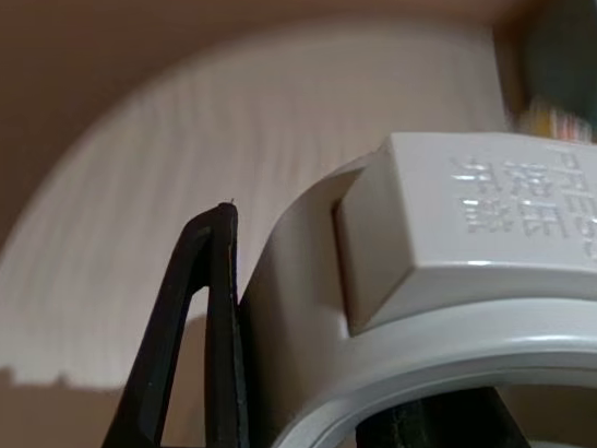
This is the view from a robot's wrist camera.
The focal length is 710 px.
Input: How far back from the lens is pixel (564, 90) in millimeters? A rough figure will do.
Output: ~488 mm
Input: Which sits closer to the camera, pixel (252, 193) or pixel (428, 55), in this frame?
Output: pixel (252, 193)
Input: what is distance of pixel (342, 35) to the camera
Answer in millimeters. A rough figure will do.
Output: ~542 mm
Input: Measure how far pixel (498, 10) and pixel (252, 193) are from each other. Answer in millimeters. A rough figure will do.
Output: ~244 mm
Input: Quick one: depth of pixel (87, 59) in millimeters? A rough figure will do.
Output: ~567 mm
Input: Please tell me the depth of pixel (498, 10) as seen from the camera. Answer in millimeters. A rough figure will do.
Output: ~546 mm
